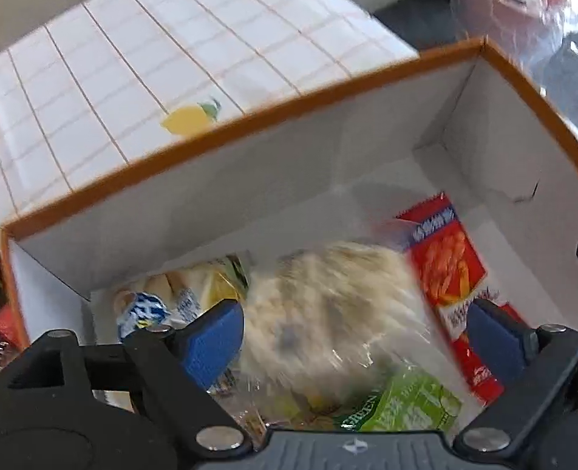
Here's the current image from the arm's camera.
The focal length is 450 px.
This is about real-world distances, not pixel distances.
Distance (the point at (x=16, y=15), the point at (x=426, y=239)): 51.1cm
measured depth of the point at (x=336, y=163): 28.5cm
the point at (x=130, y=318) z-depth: 22.6cm
